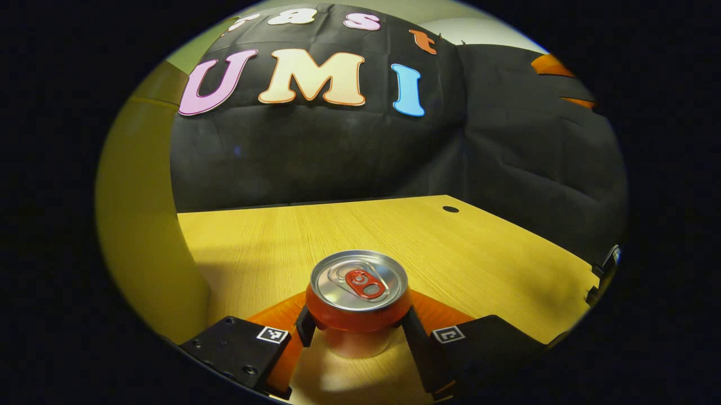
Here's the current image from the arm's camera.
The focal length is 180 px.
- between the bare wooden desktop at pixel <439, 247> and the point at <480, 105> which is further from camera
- The point at <480, 105>
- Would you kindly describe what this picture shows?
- A fisheye view shows a gripper around a red and silver drink can on a wooden table, with colourful letters on a dark backdrop behind it.
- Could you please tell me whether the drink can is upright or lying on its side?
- It is upright.
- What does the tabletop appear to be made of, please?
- Light wood or wood-effect board.
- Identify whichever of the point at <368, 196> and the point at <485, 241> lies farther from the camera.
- The point at <368, 196>
